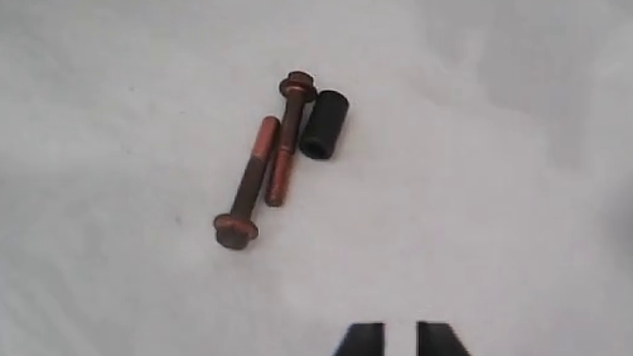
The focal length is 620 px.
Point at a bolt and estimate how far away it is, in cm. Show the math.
Position in the image: (298, 90)
Edge pixels: (284, 201), (299, 72)
Size in the image = √((299 − 284)² + (201 − 72)²) = 130 px
Real size ≈ 6.9 cm
Distance = focal length × real size ÷ size in the image = 620 × 6.9 ÷ 130 = 32.9 cm
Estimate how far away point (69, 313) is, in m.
0.26
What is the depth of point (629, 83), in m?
0.41
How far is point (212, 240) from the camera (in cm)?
28.9
